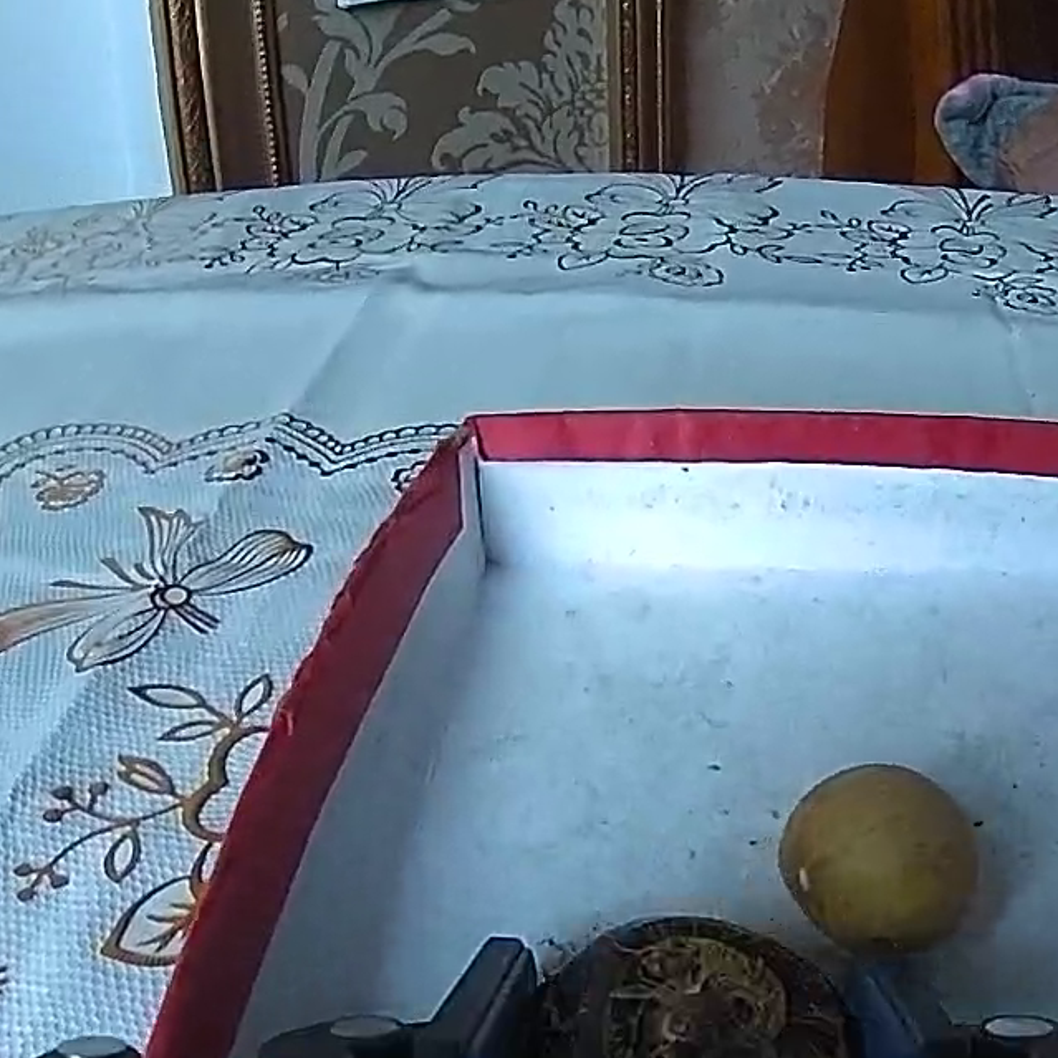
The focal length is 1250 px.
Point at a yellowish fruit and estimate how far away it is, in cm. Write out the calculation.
Location: (881, 851)
Endpoints: (811, 789), (952, 931)
Span in the image = √((952 − 811)² + (931 − 789)²) = 200 px
True span ≈ 2.9 cm
Depth = focal length × true span ÷ span in the image = 1250 × 2.9 ÷ 200 = 18.1 cm
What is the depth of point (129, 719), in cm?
22.4
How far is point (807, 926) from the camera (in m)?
0.19
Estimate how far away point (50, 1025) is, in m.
0.17
